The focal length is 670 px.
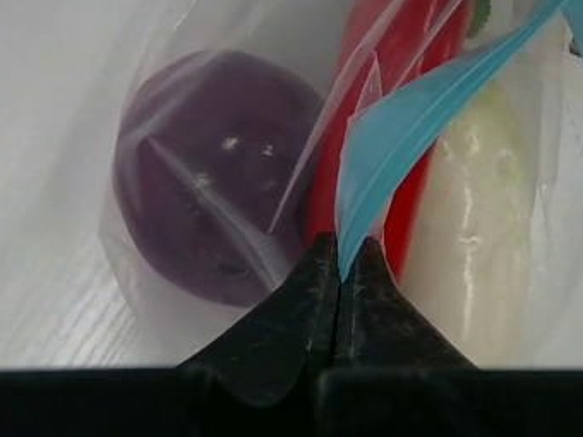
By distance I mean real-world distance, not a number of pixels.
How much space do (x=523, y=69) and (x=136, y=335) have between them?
17.7cm

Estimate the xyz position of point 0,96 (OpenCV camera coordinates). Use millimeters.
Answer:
(-98, -42, 238)

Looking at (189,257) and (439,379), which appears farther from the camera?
(189,257)

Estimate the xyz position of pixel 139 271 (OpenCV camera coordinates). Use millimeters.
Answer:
(-52, 18, 243)

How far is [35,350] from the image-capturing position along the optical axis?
0.239 meters

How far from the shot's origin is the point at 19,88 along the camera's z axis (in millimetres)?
238

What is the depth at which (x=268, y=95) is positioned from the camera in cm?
19.9

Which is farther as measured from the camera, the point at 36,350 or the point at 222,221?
the point at 36,350

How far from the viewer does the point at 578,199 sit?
26.4cm

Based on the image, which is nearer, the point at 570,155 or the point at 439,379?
the point at 439,379

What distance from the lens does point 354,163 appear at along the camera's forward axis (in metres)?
0.121

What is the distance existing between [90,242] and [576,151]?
0.191 meters

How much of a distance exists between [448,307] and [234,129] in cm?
8.0

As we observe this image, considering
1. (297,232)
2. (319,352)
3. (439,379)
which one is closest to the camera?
(439,379)

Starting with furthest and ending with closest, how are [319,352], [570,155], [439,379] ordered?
[570,155] > [319,352] > [439,379]

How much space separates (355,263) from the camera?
121 mm

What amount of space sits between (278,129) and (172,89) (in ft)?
0.115

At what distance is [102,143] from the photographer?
0.242 metres

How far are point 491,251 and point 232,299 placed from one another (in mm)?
77

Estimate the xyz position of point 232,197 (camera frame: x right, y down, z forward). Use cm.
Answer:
(-1.6, -0.6, 18.7)

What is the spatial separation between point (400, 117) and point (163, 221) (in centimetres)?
9.2

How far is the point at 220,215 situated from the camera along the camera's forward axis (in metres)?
0.188

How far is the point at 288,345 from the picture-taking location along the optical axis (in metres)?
0.087
